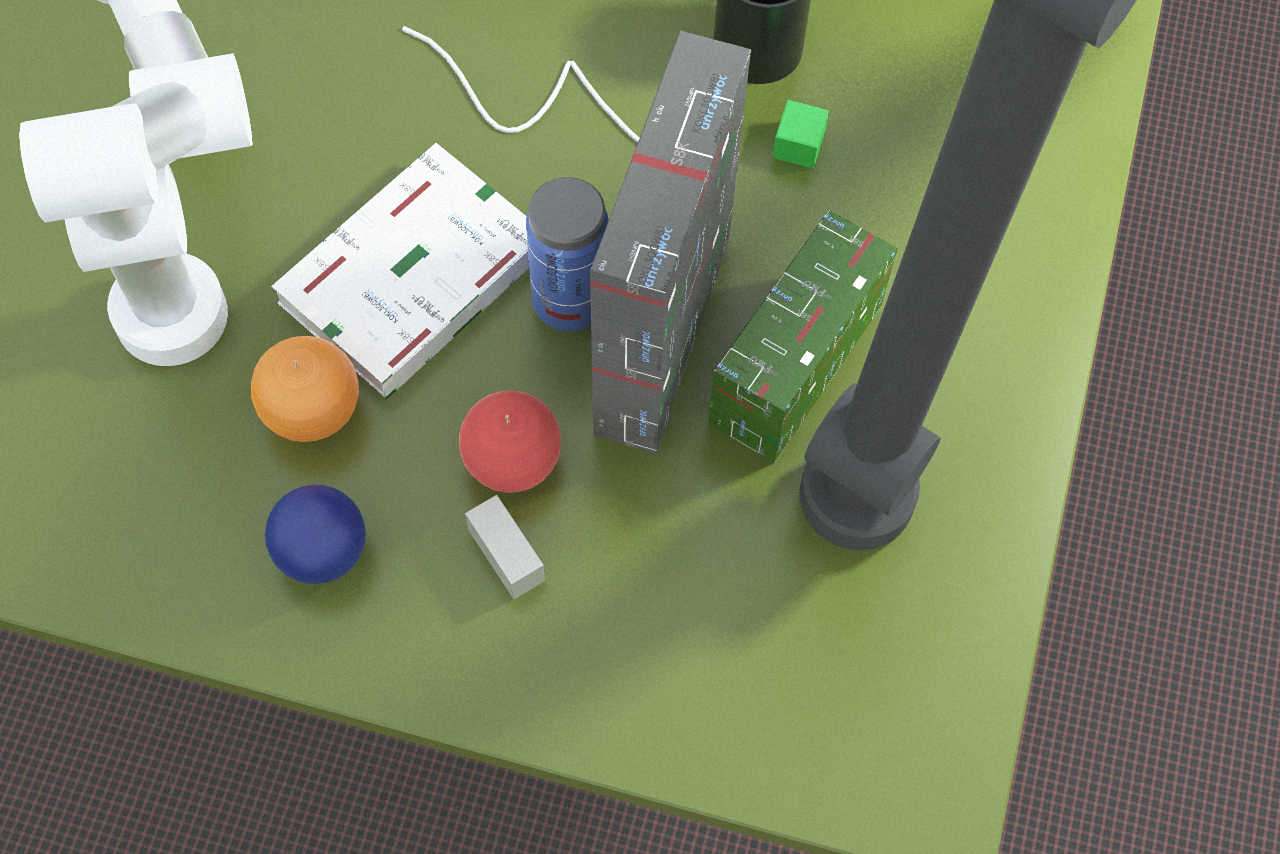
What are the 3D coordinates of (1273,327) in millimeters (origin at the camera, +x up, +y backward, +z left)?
(126, -2321, -804)

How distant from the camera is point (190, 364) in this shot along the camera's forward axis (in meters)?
1.468

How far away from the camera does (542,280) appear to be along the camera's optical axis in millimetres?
1416

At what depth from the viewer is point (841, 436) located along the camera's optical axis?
4.312 feet

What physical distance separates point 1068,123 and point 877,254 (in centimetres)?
28.2

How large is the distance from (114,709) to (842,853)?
1079 millimetres

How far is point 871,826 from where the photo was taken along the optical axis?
1.322 metres

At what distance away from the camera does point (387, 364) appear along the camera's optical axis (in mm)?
1438

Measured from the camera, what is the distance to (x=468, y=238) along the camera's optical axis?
4.878 feet

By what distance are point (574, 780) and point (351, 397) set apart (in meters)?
0.338

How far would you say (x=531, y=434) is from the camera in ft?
4.502

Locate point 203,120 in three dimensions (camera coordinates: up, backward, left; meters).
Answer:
(0.220, -1.311, 0.313)

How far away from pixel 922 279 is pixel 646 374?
0.267 m

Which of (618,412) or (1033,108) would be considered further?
(618,412)

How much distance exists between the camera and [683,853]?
6.676 feet

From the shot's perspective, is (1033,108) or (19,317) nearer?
(1033,108)

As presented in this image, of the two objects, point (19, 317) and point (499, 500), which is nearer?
point (499, 500)
